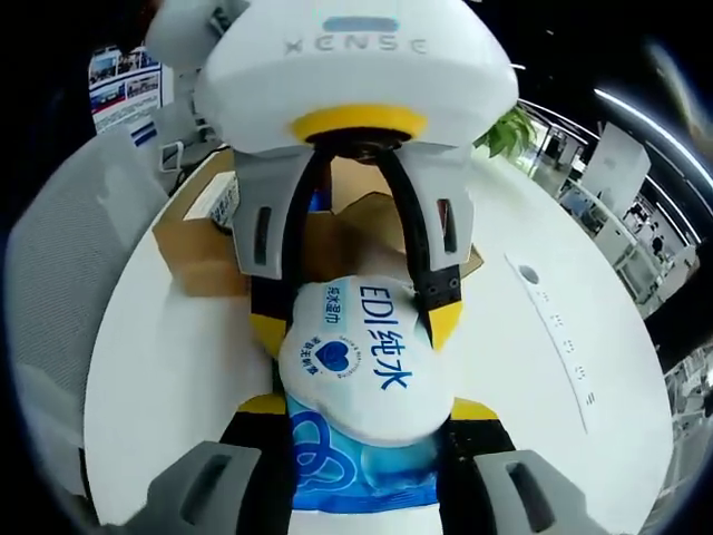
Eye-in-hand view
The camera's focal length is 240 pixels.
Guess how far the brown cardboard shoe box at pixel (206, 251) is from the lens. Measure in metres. 0.156 m
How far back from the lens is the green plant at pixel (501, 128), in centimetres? 40.4 cm
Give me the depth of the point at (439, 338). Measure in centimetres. 13.0 cm
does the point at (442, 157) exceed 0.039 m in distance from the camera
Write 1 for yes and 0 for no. 1
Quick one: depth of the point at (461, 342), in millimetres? 211 mm
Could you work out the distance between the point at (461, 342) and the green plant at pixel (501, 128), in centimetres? 53.1 cm
